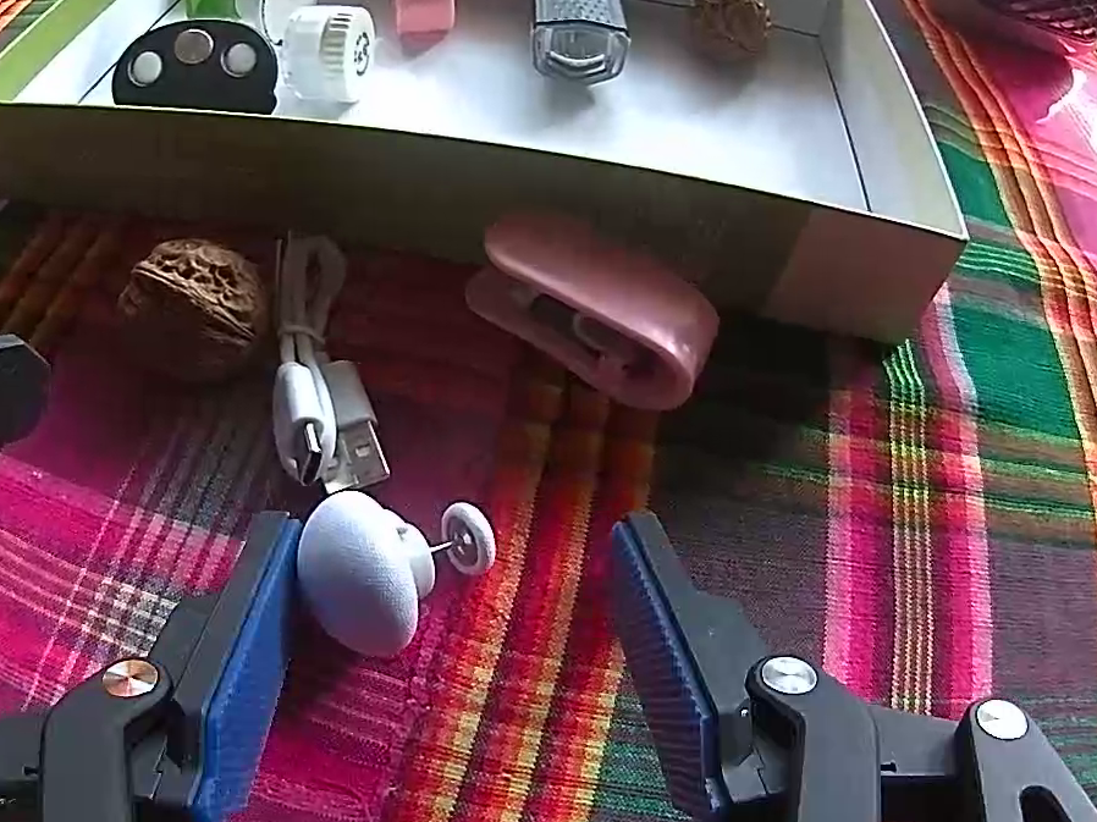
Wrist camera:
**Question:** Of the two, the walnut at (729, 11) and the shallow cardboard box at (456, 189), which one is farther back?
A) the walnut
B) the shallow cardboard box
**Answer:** A) the walnut

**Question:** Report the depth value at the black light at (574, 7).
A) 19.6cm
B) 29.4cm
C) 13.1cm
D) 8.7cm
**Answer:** A) 19.6cm

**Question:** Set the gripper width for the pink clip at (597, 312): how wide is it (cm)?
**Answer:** 2.6cm.

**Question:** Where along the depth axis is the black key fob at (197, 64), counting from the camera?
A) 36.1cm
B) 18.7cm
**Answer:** B) 18.7cm

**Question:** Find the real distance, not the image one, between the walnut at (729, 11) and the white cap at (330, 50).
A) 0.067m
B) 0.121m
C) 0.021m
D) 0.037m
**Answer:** B) 0.121m

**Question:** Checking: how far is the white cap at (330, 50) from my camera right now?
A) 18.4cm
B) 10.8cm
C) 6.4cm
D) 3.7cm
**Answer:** A) 18.4cm

